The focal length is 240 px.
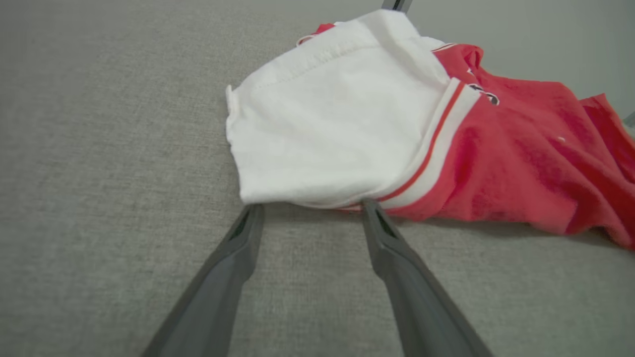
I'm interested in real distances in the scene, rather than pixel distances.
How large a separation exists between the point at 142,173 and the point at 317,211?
85mm

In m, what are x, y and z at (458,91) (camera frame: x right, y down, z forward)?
(0.079, -0.055, 0.133)

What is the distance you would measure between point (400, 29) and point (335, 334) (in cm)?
15.7

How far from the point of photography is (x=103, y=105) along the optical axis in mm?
129

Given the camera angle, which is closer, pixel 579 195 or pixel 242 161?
pixel 242 161

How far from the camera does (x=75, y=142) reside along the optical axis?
11.3 centimetres

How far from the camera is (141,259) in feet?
0.306

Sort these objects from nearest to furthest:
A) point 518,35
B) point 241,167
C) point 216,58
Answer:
point 241,167 < point 216,58 < point 518,35

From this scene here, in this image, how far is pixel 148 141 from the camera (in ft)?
0.402

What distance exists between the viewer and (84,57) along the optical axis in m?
0.150

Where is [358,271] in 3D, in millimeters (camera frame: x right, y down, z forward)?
(19, 37, 111)

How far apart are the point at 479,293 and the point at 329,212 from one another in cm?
8.6

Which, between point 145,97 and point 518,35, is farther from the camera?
point 518,35

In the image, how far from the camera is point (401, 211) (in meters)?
0.117

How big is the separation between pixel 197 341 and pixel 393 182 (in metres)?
0.089

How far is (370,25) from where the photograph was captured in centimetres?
13.4

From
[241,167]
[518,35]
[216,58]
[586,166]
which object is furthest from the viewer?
[518,35]

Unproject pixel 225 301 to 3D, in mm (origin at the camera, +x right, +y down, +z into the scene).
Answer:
(-25, 31, 67)

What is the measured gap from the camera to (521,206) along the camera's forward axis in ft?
0.417

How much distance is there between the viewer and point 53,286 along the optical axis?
0.082m

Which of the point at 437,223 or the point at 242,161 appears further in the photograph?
the point at 437,223

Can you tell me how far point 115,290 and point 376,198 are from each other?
0.108 meters

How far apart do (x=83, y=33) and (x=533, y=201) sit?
0.319 meters
